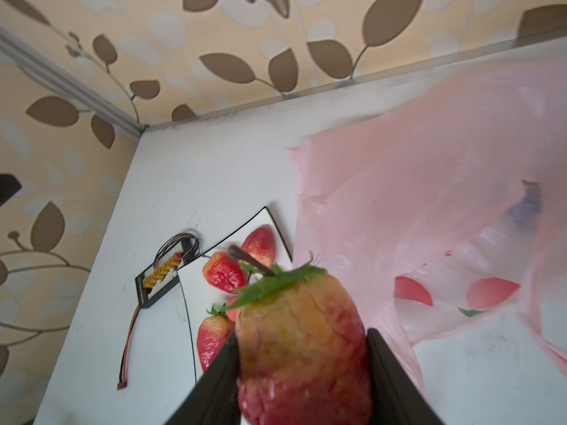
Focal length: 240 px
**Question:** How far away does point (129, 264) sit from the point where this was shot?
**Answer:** 0.577 meters

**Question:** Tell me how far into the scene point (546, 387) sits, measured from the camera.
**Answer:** 0.225 meters

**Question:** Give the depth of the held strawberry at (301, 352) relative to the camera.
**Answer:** 0.071 meters

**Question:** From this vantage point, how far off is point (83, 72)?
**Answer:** 0.611 meters

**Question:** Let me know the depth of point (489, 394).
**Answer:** 0.244 meters

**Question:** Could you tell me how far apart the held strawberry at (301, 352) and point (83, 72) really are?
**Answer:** 0.807 meters

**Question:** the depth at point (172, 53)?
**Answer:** 0.508 meters

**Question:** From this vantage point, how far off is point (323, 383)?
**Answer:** 0.070 meters

